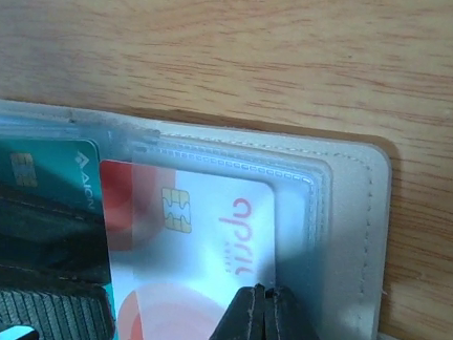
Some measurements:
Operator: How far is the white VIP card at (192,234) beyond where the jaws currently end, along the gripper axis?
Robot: 12 mm.
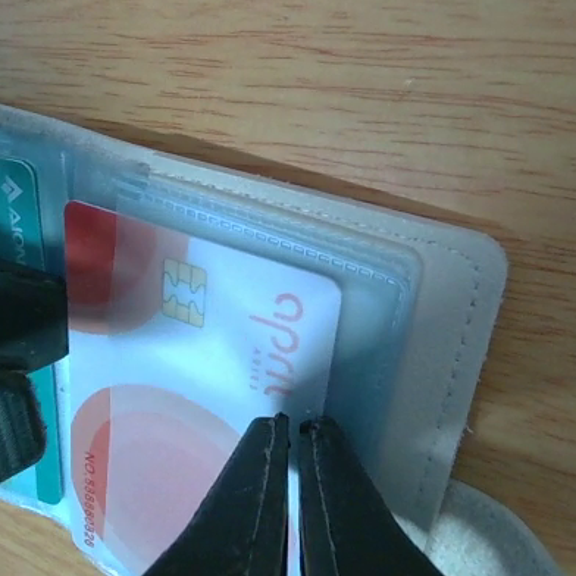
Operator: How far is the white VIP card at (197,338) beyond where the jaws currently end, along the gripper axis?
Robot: 12 mm.
